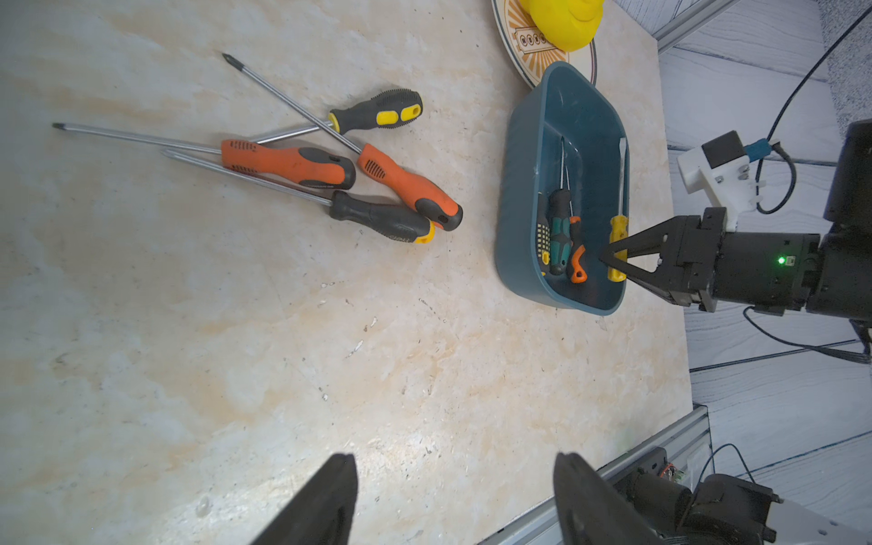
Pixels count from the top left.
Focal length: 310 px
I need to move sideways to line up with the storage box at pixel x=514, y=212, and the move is 2.8 inches to the right.
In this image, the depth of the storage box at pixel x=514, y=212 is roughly 12.0 inches.
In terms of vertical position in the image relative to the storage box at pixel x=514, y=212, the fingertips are further down.
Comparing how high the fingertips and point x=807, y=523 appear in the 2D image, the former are higher.
